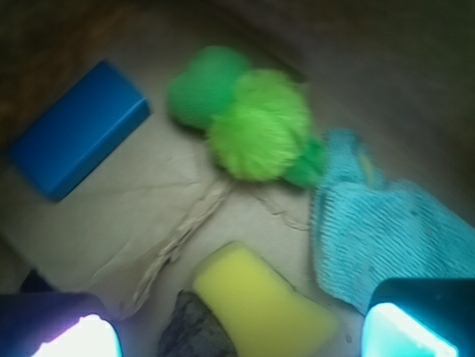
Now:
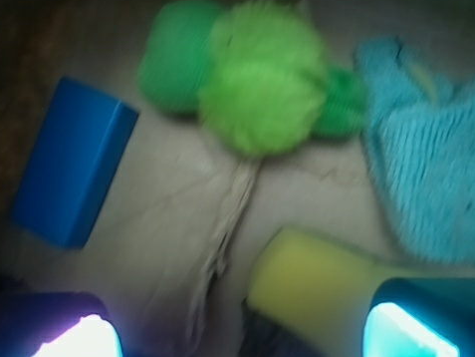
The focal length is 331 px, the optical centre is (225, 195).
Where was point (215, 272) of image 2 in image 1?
[170, 258]
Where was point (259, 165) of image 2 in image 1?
[233, 187]
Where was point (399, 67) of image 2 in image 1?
[353, 154]
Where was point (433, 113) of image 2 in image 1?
[368, 192]
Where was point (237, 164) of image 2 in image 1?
[216, 180]
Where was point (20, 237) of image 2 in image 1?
[3, 174]
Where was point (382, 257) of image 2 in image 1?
[298, 290]
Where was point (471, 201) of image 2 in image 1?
[374, 265]
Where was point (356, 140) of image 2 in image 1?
[308, 194]
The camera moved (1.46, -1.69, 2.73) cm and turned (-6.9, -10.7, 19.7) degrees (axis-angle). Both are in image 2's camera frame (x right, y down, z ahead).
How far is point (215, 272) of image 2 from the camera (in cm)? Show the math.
Match in image 1: (170, 258)
Lens distortion: small
With the camera's turn undone = (170, 258) rotated by (6.9, 10.7, -19.7) degrees = (249, 222)
Disparity in y = 222 - 272 = -50 px
Pixels from centre = 222 - 195 = 27 px
Depth = (focal length · move down - pixels from centre · move ahead) / disparity = (331 · (-1.69) - 27 · 2.73) / (-50) = (-559.39 - 73.71) / (-50) = -633.1 / (-50) = 12.7 cm
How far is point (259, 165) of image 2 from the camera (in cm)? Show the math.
Match in image 1: (233, 187)
Lens distortion: small
With the camera's turn undone = (233, 187) rotated by (6.9, 10.7, -19.7) degrees = (285, 134)
Disparity in y = 134 - 165 = -31 px
Pixels from centre = 134 - 195 = -61 px
Depth = (focal length · move down - pixels from centre · move ahead) / disparity = (331 · (-1.69) - (-61) · 2.73) / (-31) = (-559.39 - (-166.53)) / (-31) = -392.86 / (-31) = 12.7 cm
